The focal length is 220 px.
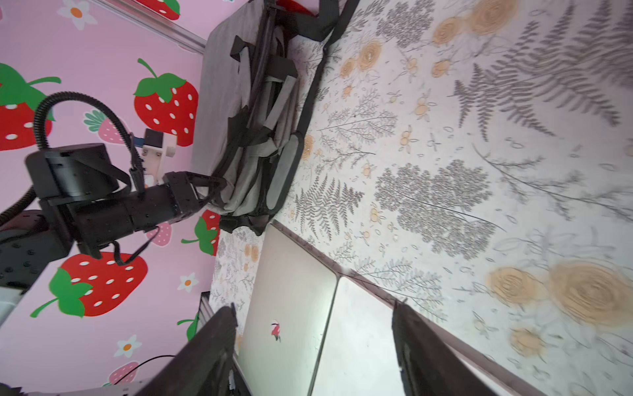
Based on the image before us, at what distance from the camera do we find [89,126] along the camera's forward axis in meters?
0.541

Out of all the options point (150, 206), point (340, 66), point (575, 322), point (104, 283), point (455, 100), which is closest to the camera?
point (575, 322)

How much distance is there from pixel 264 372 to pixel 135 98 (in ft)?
2.262

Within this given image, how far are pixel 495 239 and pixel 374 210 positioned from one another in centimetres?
12.6

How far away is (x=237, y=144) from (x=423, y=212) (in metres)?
0.302

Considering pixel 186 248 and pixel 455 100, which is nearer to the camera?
pixel 455 100

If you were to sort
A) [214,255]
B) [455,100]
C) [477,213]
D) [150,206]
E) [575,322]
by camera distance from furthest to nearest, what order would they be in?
[214,255], [150,206], [455,100], [477,213], [575,322]

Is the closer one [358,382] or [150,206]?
[358,382]

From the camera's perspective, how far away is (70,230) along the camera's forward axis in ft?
0.784

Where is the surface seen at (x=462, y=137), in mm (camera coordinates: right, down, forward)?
(151, -53, 224)

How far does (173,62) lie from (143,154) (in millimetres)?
487

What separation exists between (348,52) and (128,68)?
58.1 cm

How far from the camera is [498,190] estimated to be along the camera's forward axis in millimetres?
197

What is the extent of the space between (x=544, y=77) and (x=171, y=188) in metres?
0.413

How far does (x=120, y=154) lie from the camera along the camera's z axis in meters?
0.585

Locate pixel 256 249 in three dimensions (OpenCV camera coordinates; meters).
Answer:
(-0.129, 0.119, 0.513)

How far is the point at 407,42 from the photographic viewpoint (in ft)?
0.931

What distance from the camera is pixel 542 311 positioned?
0.169 meters

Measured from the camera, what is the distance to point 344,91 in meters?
0.360

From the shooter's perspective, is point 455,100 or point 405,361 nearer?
point 405,361

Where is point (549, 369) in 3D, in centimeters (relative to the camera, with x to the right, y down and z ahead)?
(17.5, 12.0, 16.3)

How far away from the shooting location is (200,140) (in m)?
0.639

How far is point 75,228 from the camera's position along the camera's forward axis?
0.241 meters
